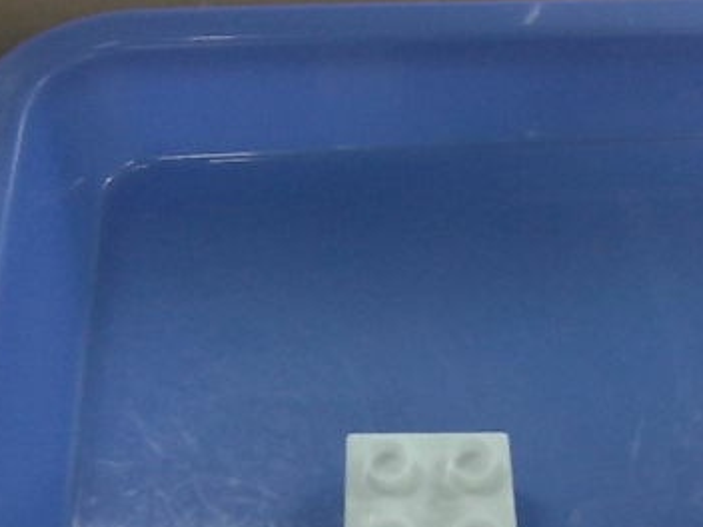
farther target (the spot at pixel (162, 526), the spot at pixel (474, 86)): the spot at pixel (474, 86)
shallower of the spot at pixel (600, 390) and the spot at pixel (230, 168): the spot at pixel (600, 390)
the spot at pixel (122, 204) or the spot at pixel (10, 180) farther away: the spot at pixel (122, 204)
